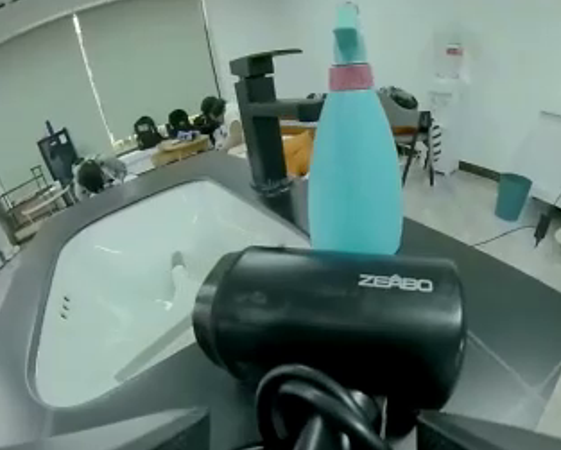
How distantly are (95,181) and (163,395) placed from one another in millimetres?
2712

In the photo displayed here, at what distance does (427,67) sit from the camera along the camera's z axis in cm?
245.0

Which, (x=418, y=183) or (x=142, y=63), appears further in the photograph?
(x=142, y=63)

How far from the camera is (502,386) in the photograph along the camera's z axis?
0.110 m

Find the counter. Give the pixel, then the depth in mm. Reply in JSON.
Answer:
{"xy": [535, 323], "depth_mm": 137}

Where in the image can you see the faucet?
(267, 117)

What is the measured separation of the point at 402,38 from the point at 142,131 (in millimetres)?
3593

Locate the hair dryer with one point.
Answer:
[337, 327]

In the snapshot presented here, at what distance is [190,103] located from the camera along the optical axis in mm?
4284

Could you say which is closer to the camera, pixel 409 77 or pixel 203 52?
pixel 409 77

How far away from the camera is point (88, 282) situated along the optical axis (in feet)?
1.330

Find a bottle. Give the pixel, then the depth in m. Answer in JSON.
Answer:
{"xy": [353, 171], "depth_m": 0.196}

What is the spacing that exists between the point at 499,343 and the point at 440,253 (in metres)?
0.105

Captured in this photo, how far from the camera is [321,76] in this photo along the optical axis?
12.326 feet

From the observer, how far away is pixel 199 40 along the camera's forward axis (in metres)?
3.965

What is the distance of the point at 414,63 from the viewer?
8.384 ft

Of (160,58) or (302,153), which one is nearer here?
(302,153)

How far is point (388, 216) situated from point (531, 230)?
2016mm

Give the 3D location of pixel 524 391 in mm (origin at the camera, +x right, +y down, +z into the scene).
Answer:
(143, 91, 102)

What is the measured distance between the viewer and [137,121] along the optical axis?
393.1 centimetres

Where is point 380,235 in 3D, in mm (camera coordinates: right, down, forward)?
(80, 7, 209)

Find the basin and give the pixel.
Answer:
(124, 296)
